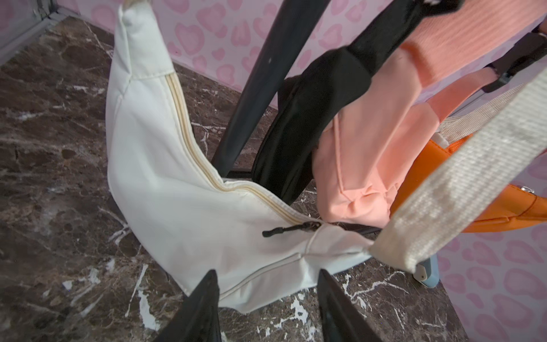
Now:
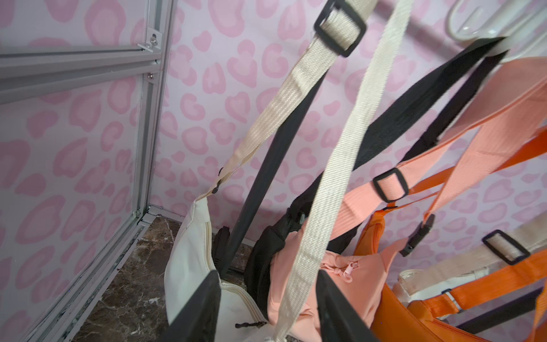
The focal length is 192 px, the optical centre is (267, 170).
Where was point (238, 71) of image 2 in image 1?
out of view
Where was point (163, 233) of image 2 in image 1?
[83, 34]
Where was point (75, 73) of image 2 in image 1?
out of view
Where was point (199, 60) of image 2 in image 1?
out of view
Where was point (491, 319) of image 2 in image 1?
hidden
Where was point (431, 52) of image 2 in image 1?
out of view
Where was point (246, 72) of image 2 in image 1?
out of view
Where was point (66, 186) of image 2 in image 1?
out of view
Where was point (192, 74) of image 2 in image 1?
out of view
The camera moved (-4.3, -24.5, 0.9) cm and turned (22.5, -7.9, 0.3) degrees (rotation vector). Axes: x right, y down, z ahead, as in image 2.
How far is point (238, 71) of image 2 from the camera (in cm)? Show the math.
Same point in image 1: out of view, so can't triangulate
Depth by eye ≈ 40.8 cm
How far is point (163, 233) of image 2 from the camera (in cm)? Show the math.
Same point in image 1: (83, 34)
Lens distortion: small, but non-square pixels can throw off triangulation
Depth by eye ≈ 52.0 cm
